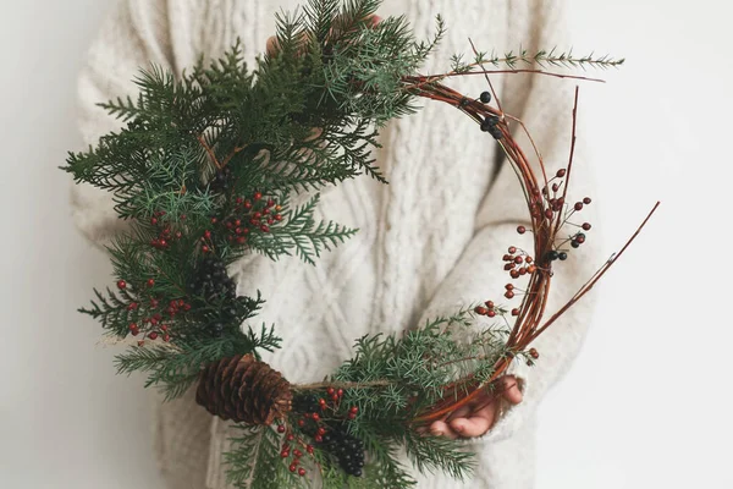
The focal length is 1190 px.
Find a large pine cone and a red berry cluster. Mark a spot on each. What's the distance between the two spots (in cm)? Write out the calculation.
Large pine cone: at (244, 390), depth ~ 100.4 cm
Red berry cluster: at (154, 314), depth ~ 102.4 cm
Offset across the image ~ 10.2 cm
Depth offset = 102.4 - 100.4 = 2.0 cm
Total distance = sqrt(offset across the image**2 + depth offset**2) = sqrt(10.2**2 + 2.0**2) = 10.4 cm
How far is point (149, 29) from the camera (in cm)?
127.4
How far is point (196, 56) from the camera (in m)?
1.263
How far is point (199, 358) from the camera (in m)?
1.028
